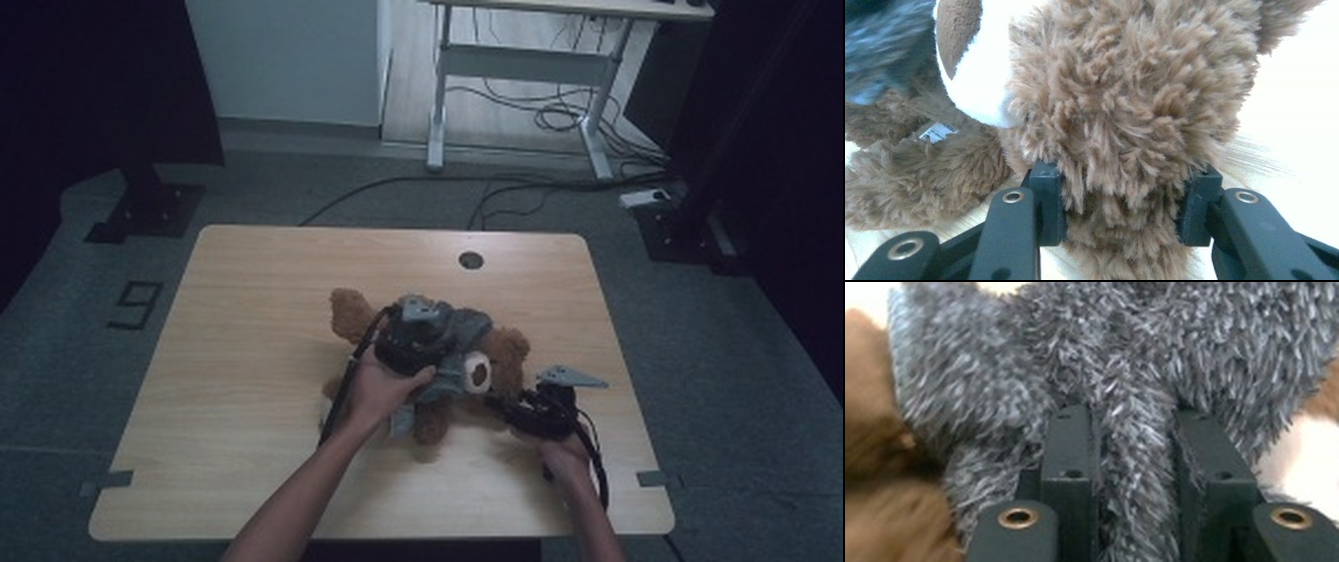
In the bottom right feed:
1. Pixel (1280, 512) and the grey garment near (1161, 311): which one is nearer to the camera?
Of pixel (1280, 512) and the grey garment near (1161, 311), the lower depth value goes to pixel (1280, 512).
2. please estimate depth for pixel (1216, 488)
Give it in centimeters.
The distance from the camera to pixel (1216, 488) comes out to 8.0cm.
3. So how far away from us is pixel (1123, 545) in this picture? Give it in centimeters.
Pixel (1123, 545) has a depth from the camera of 8.9cm.
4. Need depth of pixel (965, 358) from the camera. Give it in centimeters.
Measured from the camera, pixel (965, 358) is 11.0cm away.
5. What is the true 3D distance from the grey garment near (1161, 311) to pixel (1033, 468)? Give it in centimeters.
As the crow flies, the grey garment near (1161, 311) to pixel (1033, 468) is 4.7cm.
